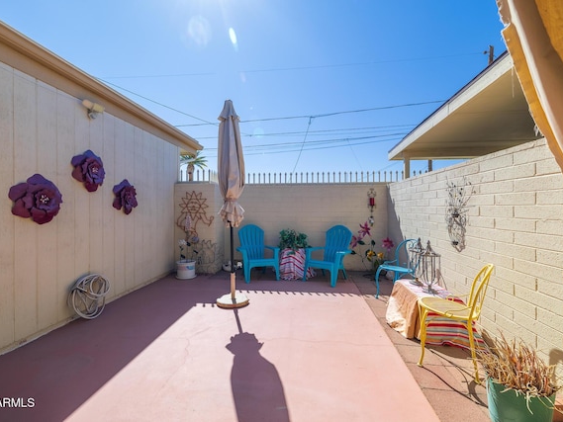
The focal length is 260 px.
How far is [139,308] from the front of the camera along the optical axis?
11.1 feet

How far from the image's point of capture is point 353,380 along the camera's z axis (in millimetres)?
1975

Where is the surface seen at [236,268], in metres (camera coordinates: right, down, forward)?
(-0.94, 1.20, 5.48)

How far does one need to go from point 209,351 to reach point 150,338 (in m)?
0.69

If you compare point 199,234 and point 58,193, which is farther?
point 199,234

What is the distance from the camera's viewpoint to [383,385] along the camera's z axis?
1.92 metres

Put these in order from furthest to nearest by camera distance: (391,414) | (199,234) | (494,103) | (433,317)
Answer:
(199,234) > (494,103) > (433,317) > (391,414)

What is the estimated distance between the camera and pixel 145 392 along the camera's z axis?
1836 millimetres

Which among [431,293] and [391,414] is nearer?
[391,414]

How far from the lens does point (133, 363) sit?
2.19 meters

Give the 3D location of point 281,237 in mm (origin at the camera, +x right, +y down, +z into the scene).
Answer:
(-1, 556, 5438)

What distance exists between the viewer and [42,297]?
8.86 ft

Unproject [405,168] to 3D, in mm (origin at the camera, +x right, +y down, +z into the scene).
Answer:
(2865, -987, 6063)

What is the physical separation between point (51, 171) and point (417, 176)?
15.5 feet

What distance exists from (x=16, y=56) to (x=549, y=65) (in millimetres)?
3864

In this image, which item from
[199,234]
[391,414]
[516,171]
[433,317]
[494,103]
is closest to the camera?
[391,414]

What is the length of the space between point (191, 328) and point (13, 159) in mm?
2370

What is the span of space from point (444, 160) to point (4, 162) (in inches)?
346

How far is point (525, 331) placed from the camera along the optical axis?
6.46ft

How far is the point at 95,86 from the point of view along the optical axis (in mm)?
3312

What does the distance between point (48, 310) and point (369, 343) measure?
335 centimetres

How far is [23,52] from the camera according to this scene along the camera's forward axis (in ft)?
8.30

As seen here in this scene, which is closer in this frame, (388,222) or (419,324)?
(419,324)
